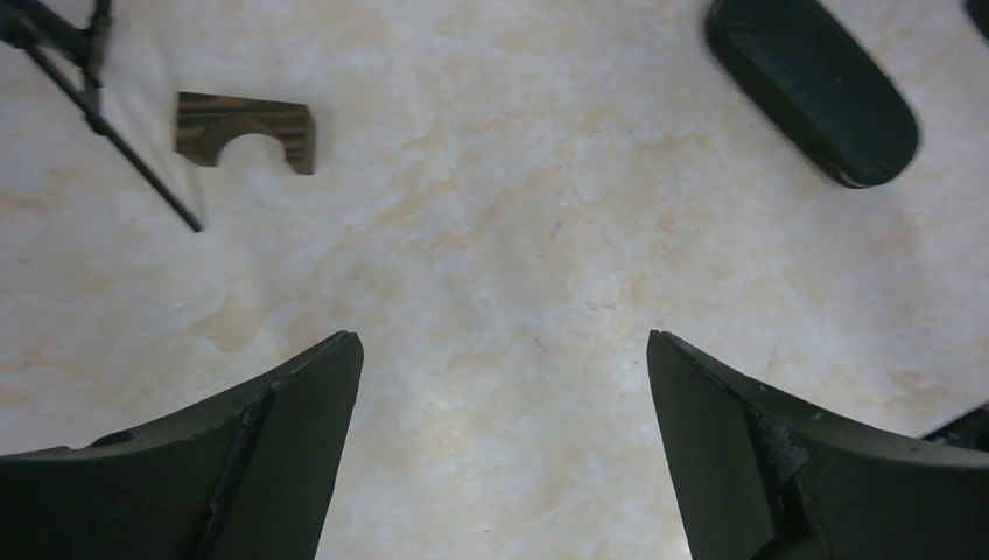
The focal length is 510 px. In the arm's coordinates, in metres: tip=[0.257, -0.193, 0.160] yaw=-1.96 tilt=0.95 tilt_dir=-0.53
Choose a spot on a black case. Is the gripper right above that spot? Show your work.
Black case: at (784, 47)
Spot straight below the gripper: (453, 328)
Gap right in the image ~ 0.195 m
Gap up in the image ~ 0.171 m
Image right, in the arm's axes = (cos(yaw), sin(yaw)) = (cos(-1.96), sin(-1.96)) = (-0.379, -0.925)
Image up, in the arm's axes = (-sin(yaw), cos(yaw)) = (0.925, -0.379)
Move = gap right * image right + gap up * image up = 0.195 * (-0.379, -0.925) + 0.171 * (0.925, -0.379) = (0.084, -0.245) m
New position = tip + move = (0.257, -0.193) + (0.084, -0.245) = (0.341, -0.438) m
Length of the move = sqrt(0.084**2 + (-0.245)**2) = 0.259 m
Lined up (within 0.02 m)? 0.259 >= 0.02, so no
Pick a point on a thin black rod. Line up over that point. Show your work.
Thin black rod: at (32, 49)
Spot straight below the gripper: (453, 328)
Gap right in the image ~ -0.179 m
Gap up in the image ~ 0.115 m
Image right, in the arm's axes = (cos(yaw), sin(yaw)) = (cos(-1.96), sin(-1.96)) = (-0.379, -0.925)
Image up, in the arm's axes = (-sin(yaw), cos(yaw)) = (0.925, -0.379)
Move = gap right * image right + gap up * image up = -0.179 * (-0.379, -0.925) + 0.115 * (0.925, -0.379) = (0.174, 0.122) m
New position = tip + move = (0.257, -0.193) + (0.174, 0.122) = (0.431, -0.071) m
Length of the move = sqrt(0.174**2 + 0.122**2) = 0.213 m
Lined up already (within 0.02 m)? 0.213 >= 0.02, so no
